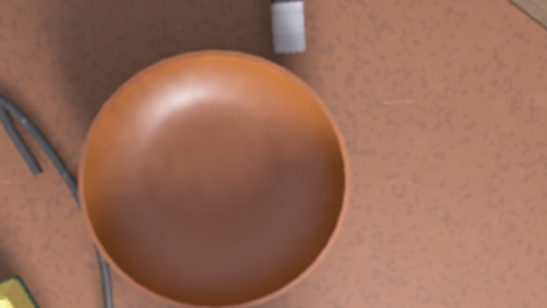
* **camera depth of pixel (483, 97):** 15 inches.
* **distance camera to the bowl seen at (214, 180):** 15 inches.
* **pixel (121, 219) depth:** 14 inches.
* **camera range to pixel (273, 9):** 14 inches.
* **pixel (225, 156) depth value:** 15 inches.
